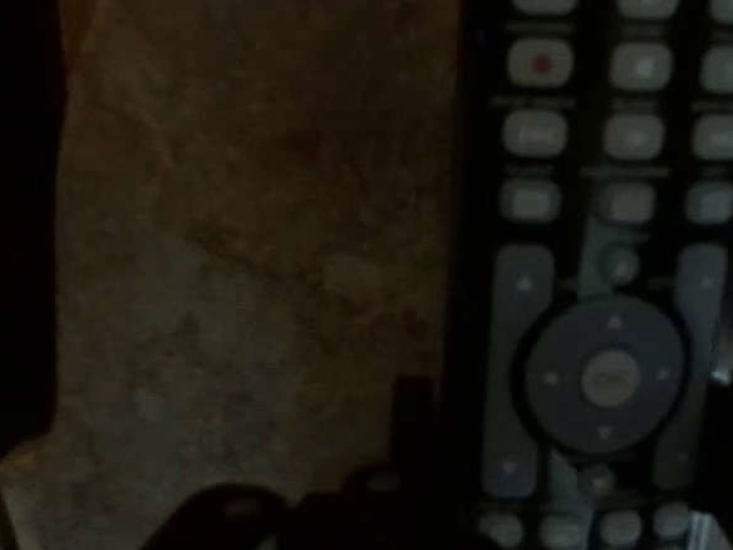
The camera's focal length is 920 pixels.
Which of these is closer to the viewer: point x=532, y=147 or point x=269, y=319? Point x=532, y=147.
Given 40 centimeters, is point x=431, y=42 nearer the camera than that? Yep.
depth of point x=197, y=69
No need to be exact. 19 centimeters.
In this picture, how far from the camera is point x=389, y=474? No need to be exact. 12 centimeters.
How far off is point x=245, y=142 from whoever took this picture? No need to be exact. 20 centimeters.
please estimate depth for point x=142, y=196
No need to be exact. 20 centimeters.
